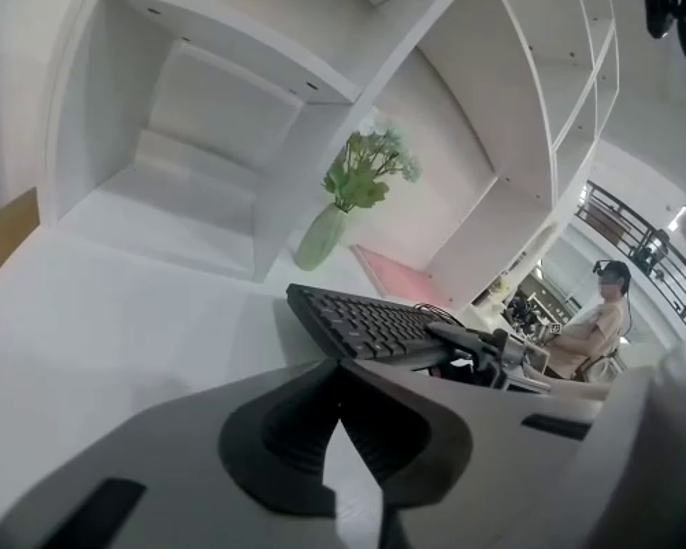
What's the distance from my viewpoint to pixel [388, 227]? [centimeters] Number only.
60.1
how far away is the keyboard @ [362, 319] from the camera in this shot
[centimeters] Number only.
22.7
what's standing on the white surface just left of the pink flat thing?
it's a green vase with flowers in it.
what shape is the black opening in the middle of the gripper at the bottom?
kind of like a heart
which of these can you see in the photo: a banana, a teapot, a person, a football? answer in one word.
person
